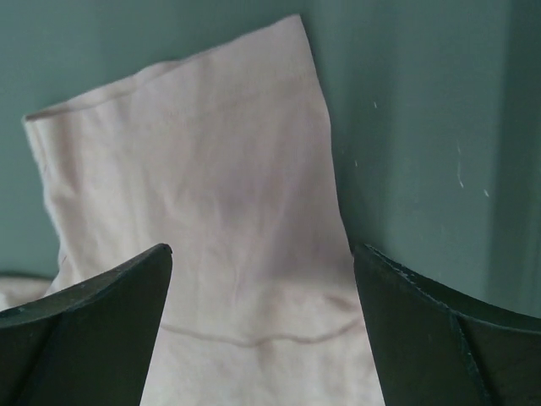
Q1. Given 90 millimetres, is the surface at x=136, y=247 nearer the camera than that? Return a boolean.
A1. False

Q2. Determine whether the surface at x=123, y=255 or the surface at x=250, y=156 is closer to the camera.
A2. The surface at x=250, y=156

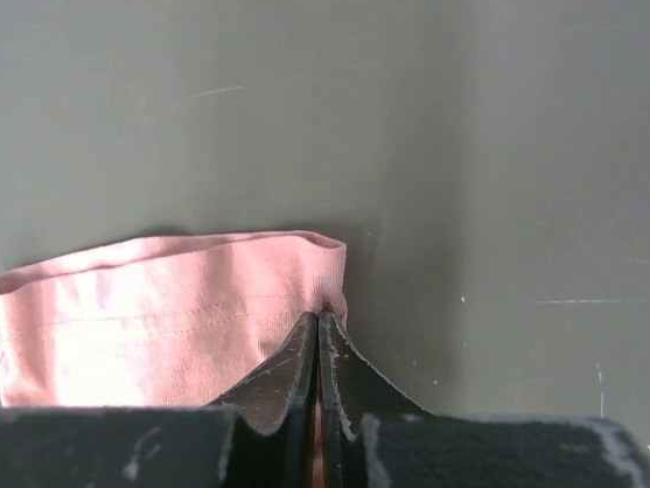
Q3. Given 70 millimetres, is the surface at x=144, y=347 nearer the camera than that? Return a boolean.
A3. False

Q4. Determine whether the surface at x=480, y=255 or the surface at x=133, y=350 is closer to the camera.
A4. The surface at x=480, y=255

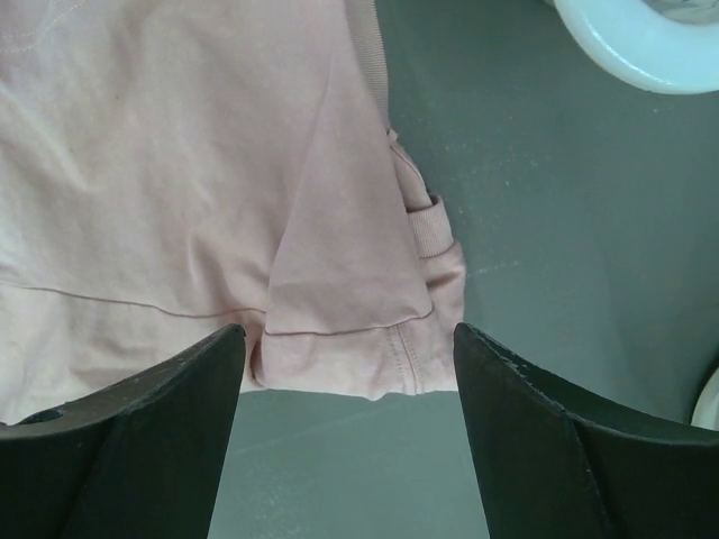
Q5. Given 200 millimetres, is the surface at x=540, y=487 nearer the camera than that? Return a boolean.
A5. True

Q6. Determine whether the surface at x=688, y=85 or the surface at x=345, y=166 is closer to the camera.
A6. The surface at x=688, y=85

